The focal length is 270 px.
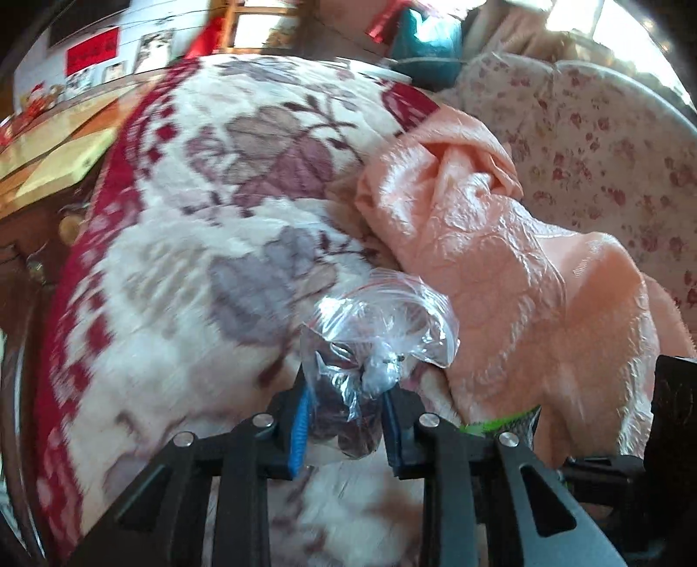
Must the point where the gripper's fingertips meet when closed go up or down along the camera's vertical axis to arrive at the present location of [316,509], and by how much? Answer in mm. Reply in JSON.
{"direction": "down", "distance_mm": 80}

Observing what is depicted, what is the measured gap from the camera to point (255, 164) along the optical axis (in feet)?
0.839

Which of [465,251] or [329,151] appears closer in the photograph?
[465,251]

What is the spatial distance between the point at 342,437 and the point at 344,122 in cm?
32.6

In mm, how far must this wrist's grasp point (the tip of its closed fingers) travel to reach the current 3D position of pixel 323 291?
93

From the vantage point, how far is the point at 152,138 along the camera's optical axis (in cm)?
20.5

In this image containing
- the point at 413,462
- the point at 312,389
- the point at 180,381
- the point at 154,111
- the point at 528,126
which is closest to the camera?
the point at 413,462

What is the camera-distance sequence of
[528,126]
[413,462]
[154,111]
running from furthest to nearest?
1. [528,126]
2. [154,111]
3. [413,462]

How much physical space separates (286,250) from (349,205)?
12.2 centimetres

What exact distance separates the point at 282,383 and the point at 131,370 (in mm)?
101

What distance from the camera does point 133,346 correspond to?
133 mm

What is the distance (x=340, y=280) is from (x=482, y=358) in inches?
5.22

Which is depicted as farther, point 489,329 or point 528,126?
point 528,126

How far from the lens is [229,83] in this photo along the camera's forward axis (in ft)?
0.776

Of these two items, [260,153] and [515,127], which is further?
[515,127]

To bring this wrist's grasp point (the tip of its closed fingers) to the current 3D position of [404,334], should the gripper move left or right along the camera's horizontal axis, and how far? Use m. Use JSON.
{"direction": "right", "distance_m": 0.025}

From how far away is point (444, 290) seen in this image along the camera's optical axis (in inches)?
8.02

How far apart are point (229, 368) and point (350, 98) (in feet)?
1.159

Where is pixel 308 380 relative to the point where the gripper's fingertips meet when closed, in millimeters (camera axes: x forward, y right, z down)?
(-31, -14, -4)

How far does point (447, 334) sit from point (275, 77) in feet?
1.259

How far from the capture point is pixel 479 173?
251 mm

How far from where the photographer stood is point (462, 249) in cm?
20.1

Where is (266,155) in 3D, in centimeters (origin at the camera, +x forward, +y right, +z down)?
(25.5, -8.6, -16.1)

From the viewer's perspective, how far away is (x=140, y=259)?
0.170 meters

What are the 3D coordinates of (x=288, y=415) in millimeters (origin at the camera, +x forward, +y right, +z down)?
(82, -19, 38)

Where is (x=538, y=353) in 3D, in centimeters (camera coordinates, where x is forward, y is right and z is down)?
(17.0, 15.4, 4.2)

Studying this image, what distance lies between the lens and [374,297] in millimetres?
113
